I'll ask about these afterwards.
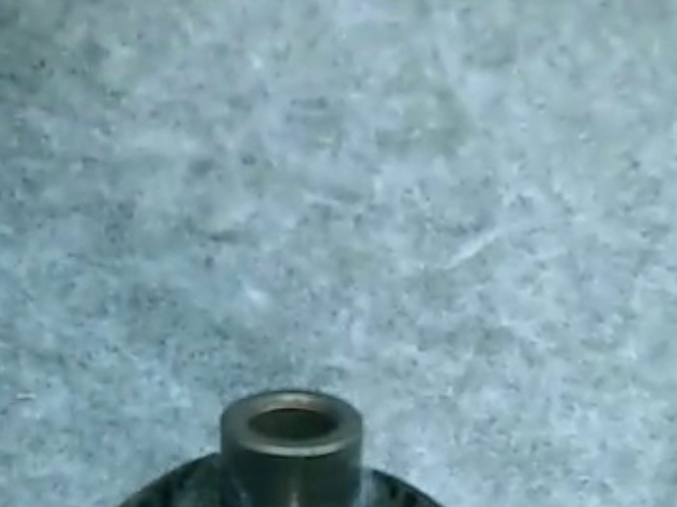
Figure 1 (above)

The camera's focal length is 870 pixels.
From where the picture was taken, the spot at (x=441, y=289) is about 159 mm away.
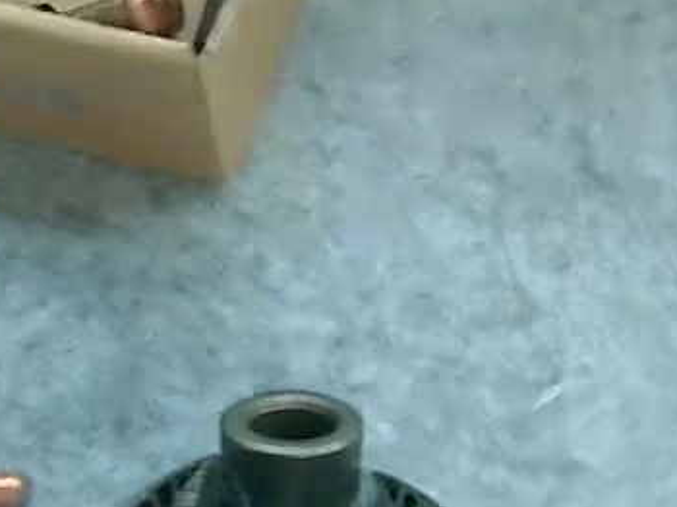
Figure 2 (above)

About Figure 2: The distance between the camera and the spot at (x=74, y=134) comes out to 234 mm.
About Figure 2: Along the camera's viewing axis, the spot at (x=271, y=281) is 221 mm out.
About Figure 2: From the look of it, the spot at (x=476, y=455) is 198 mm from the camera.
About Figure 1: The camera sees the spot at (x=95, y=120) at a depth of 163 mm.
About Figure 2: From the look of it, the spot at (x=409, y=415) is 203 mm from the camera.
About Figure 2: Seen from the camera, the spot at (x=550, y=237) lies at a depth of 224 mm.
